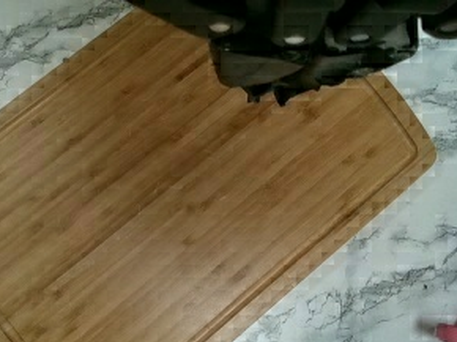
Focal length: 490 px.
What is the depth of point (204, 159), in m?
0.441
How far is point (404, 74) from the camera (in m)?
0.472
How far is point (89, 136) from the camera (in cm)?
44.9
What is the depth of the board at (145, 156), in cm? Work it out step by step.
Actual size ≈ 29.3 cm
Opposite edges: (71, 59), (264, 310)
Size in pixels = √((264 − 71)² + (310 − 59)²) = 317 px
Depth = focal length × actual size ÷ size in pixels = 490 × 29.3 ÷ 317 = 45.3 cm
